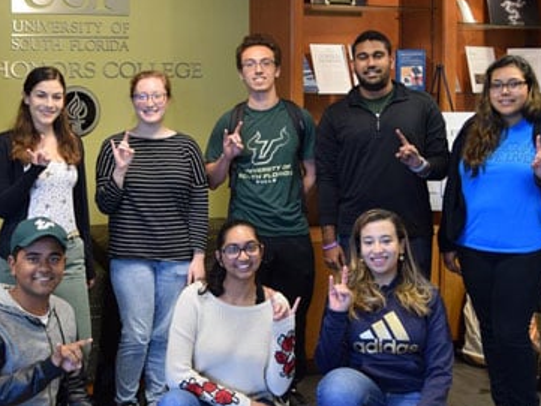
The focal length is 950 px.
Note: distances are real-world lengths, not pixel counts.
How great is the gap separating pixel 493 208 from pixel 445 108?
1.64m

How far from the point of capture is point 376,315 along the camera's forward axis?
3.34m

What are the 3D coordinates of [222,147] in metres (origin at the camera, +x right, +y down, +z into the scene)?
(-0.21, -0.24, 4.07)

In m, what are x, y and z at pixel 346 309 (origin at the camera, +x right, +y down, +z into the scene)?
(0.25, 0.36, 3.20)

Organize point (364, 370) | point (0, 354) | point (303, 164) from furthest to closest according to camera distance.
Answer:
point (303, 164), point (364, 370), point (0, 354)

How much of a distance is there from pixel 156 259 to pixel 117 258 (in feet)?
0.54

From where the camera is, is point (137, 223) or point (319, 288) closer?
point (137, 223)

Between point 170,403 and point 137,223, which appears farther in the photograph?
point 137,223

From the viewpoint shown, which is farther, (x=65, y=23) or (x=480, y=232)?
(x=65, y=23)

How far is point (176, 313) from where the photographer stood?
128 inches

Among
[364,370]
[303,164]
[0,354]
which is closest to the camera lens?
[0,354]

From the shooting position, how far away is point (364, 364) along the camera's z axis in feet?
11.0

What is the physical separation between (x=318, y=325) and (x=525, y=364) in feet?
4.05

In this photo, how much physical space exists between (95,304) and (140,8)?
1608 millimetres

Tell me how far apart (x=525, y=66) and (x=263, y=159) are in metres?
1.10

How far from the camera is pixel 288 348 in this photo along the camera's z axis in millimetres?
3299

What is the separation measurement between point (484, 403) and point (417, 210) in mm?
1014

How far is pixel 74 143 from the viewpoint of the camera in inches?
142

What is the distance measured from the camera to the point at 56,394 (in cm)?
292

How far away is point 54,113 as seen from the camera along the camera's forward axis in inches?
138

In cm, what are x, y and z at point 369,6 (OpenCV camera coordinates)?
(53, -106, 521)

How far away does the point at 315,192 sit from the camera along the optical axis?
502 centimetres

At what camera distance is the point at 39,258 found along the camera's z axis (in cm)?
278
